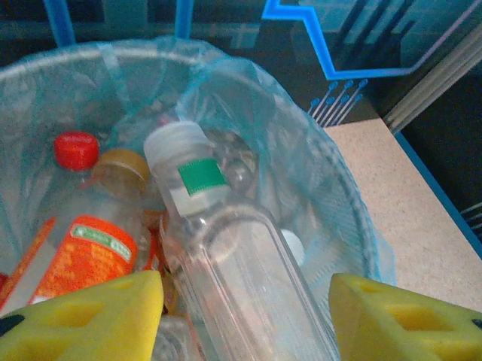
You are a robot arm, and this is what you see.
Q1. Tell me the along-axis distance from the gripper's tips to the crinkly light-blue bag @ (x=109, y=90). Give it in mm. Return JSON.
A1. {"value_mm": 153}

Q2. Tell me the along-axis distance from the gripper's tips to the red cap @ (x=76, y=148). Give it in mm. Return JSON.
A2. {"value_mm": 134}

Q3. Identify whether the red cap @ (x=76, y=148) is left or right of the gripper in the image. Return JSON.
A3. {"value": "left"}

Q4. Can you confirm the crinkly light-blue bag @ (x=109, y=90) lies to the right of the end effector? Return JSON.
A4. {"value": false}

